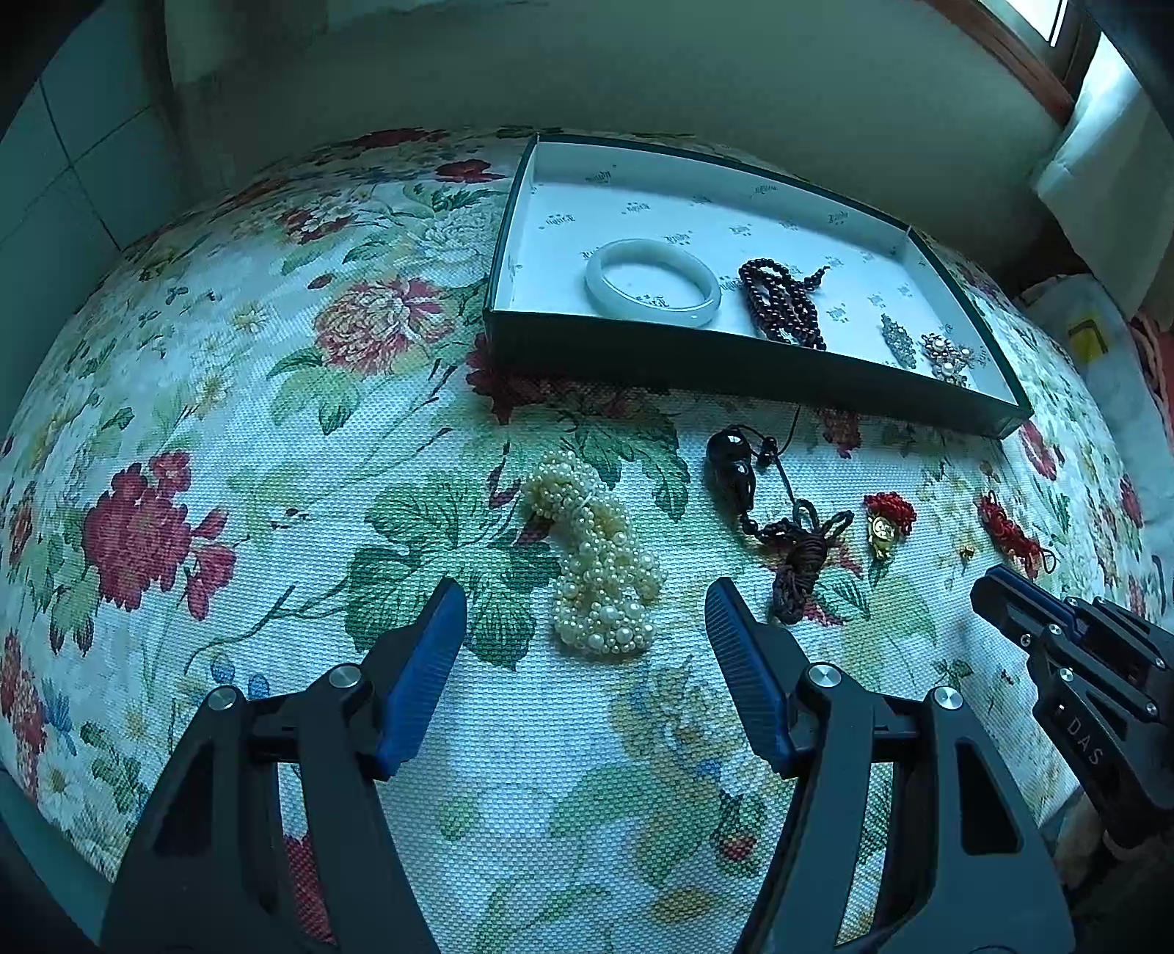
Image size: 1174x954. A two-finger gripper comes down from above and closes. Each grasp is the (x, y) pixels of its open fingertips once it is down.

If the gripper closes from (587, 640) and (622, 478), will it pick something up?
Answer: No

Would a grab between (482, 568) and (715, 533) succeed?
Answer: Yes

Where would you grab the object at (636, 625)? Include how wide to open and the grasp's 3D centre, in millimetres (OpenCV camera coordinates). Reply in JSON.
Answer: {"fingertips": [[515, 564], [680, 531]], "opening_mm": 56, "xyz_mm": [5, 24, 144]}

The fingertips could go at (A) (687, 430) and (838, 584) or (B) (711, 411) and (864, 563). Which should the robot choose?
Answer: A

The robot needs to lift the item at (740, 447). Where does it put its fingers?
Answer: [[677, 434], [832, 606]]

